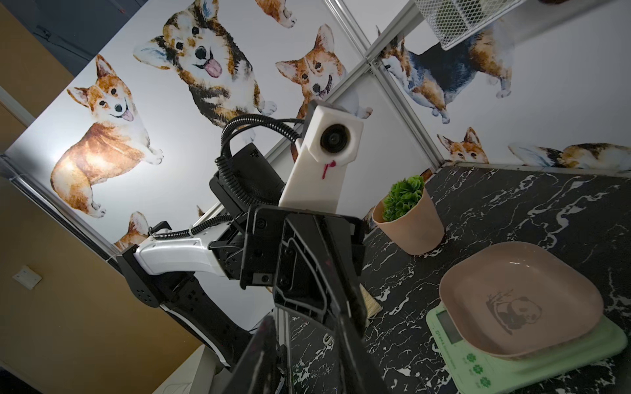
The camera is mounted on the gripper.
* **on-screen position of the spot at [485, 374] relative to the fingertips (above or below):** Below.
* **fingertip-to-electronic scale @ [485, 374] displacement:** 23.0 cm right, 22.7 cm down and 10.0 cm forward.
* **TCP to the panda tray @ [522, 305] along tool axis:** 14.4 cm.
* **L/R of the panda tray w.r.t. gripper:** Right.
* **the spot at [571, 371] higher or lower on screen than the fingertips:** Lower.
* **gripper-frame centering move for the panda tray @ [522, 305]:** 28.8 cm right and 16.2 cm down.
